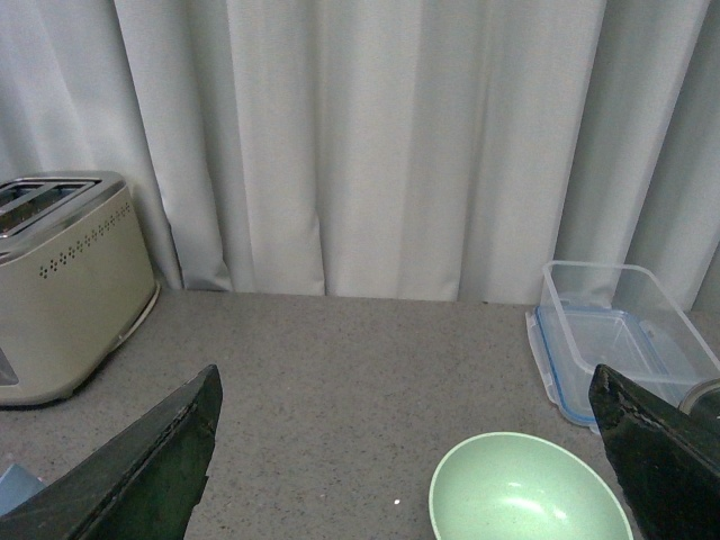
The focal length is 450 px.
Question: Which object lies further away from the lens, the surface at (377, 504) or the toaster at (62, 282)?
Answer: The toaster at (62, 282).

Question: which one closer to camera, the surface at (362, 518) or the surface at (250, 189)?
Answer: The surface at (362, 518).

Question: Tell me how far into the scene the green bowl at (523, 496) sits, measured from the camera. I need it in cm. Say it as you would aloud.
Answer: Thirty-seven centimetres.

Question: Work out how far the green bowl at (523, 496) is from the toaster at (62, 282). I need it in cm. Say it as you would aloud.
Answer: Forty-eight centimetres.

Question: the depth at the surface at (585, 322), in cm? Say it as you would aloud.
Answer: Fifty-nine centimetres.

